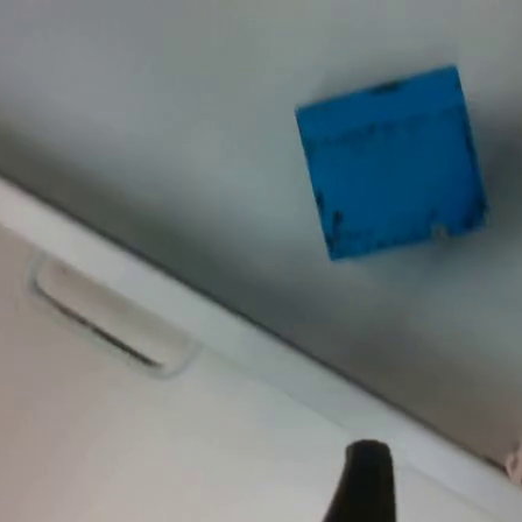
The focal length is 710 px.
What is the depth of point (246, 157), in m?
0.279
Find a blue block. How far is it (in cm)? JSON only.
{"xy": [389, 148], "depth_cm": 22.0}
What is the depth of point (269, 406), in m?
0.272
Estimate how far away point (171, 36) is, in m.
0.284
